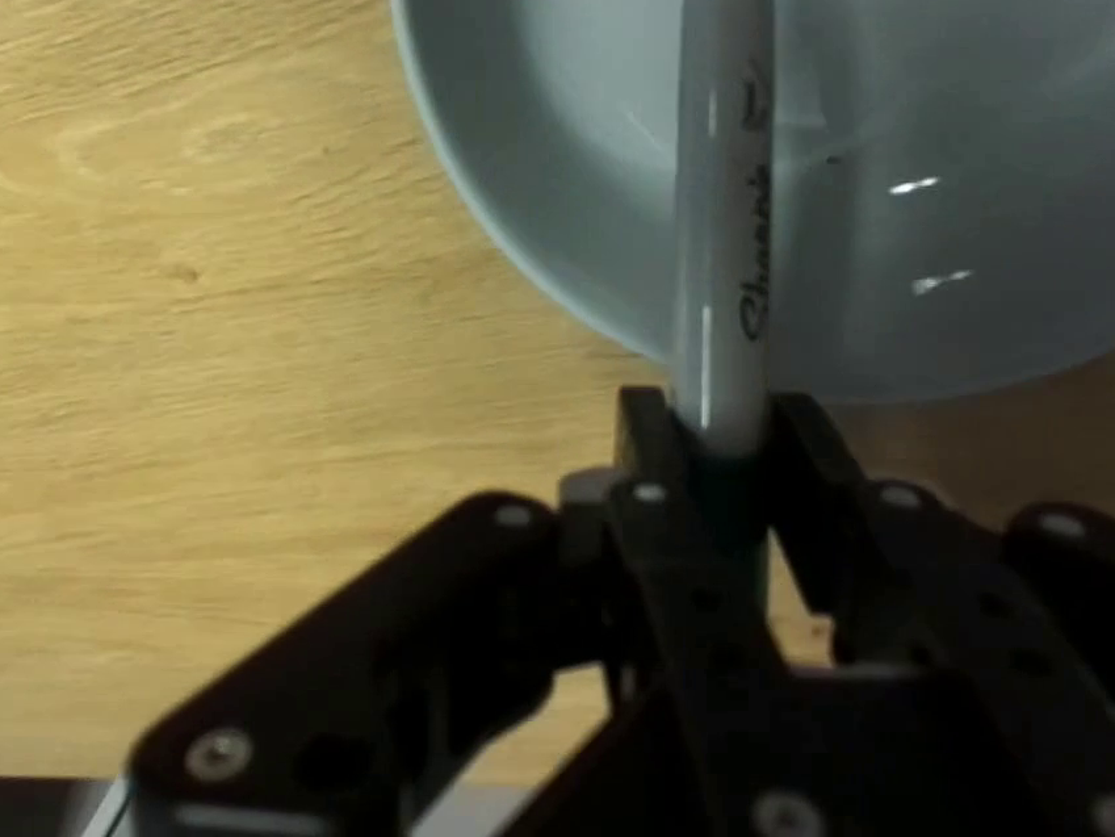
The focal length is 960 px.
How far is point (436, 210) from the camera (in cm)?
28.8
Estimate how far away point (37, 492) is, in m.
0.395
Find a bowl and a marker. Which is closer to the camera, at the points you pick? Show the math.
Bowl: pixel (990, 343), depth: about 20.6 cm
Marker: pixel (722, 180), depth: about 15.4 cm
Comparison: 15.4 < 20.6
Closer to the camera: marker
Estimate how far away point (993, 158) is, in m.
0.221
